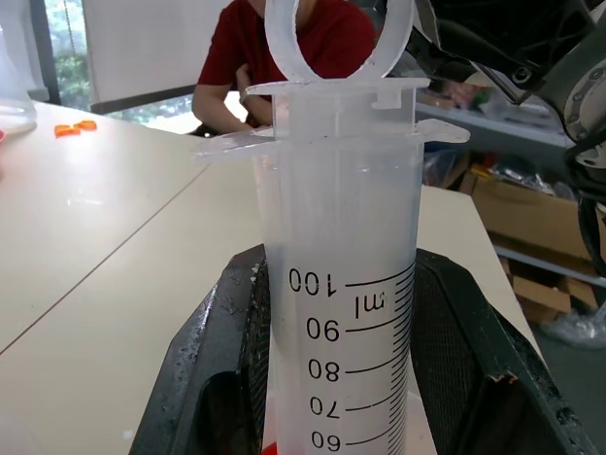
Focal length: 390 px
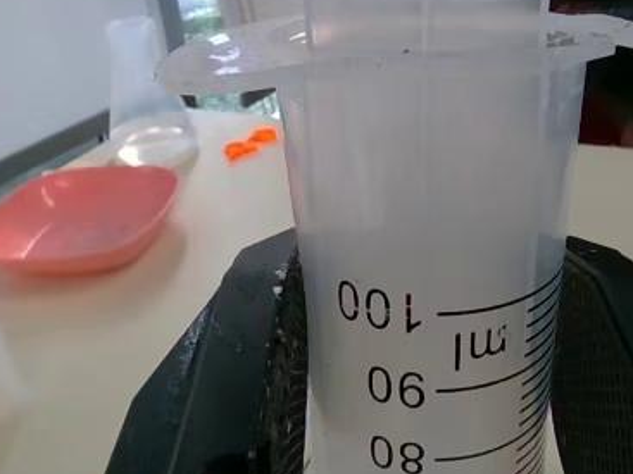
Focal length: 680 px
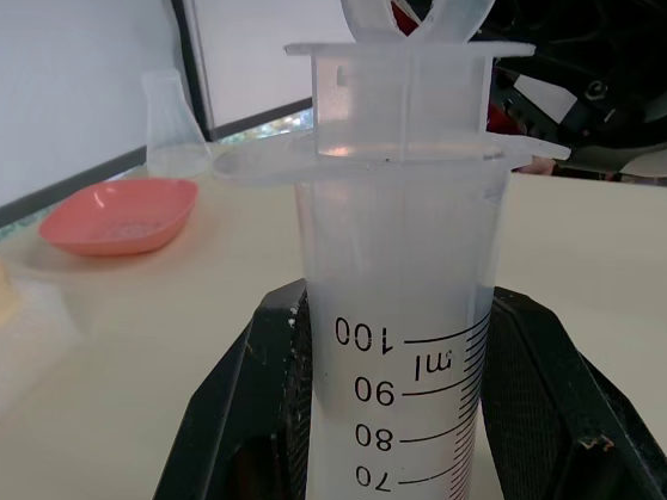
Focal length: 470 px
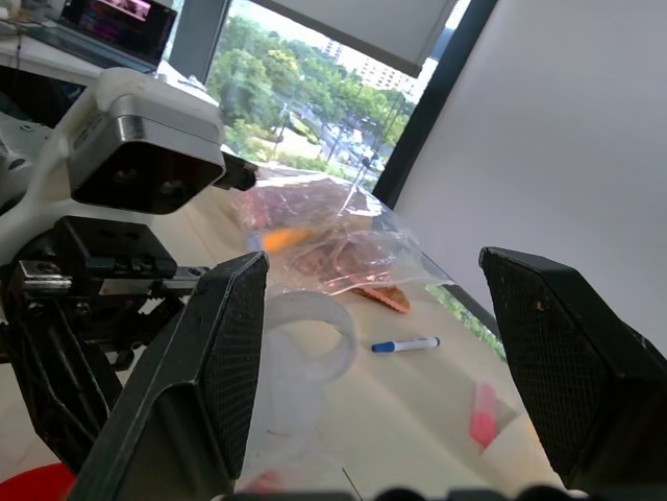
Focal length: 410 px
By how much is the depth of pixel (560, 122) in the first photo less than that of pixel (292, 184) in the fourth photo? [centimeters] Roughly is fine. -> 47 centimeters
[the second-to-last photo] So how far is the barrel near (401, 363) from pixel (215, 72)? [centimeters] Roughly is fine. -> 91 centimeters
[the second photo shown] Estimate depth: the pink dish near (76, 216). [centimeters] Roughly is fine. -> 60 centimeters
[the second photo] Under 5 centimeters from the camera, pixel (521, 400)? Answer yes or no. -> no
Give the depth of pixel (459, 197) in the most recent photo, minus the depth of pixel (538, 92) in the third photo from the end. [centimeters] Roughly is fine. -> 74 centimeters
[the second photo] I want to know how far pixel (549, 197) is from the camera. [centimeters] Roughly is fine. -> 7 centimeters
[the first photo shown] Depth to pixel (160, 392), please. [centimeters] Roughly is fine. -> 6 centimeters
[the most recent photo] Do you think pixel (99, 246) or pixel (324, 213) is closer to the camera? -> pixel (99, 246)
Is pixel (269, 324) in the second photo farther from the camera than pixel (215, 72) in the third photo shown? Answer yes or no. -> no
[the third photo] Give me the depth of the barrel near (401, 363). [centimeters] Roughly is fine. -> 8 centimeters
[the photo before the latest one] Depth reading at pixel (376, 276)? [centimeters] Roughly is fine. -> 7 centimeters
